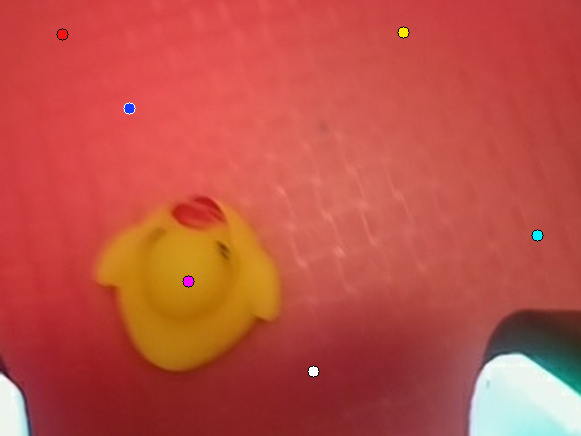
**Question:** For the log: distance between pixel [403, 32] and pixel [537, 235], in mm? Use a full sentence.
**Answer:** From pixel [403, 32] to pixel [537, 235] it is 59mm.

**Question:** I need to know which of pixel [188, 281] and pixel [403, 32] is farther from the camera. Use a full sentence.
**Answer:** Of the pair pixel [188, 281] and pixel [403, 32], the one farther out is pixel [403, 32].

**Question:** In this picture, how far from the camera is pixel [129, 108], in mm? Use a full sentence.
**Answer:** Pixel [129, 108] appears at a camera distance of 141mm.

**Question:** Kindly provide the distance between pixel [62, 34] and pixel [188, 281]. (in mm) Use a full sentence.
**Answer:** The Euclidean distance from pixel [62, 34] to pixel [188, 281] measures 72mm.

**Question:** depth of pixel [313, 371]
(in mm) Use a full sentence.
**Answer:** The z-distance from the camera to pixel [313, 371] is 139mm.

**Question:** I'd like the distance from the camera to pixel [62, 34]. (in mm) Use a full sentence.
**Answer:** Pixel [62, 34] lies at roughly 141mm from the camera.

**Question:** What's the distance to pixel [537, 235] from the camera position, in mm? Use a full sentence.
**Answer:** Relative to the camera, pixel [537, 235] sits at a depth of 145mm.

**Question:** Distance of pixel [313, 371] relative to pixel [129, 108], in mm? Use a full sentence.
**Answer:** As the crow flies, pixel [129, 108] to pixel [313, 371] is 77mm.

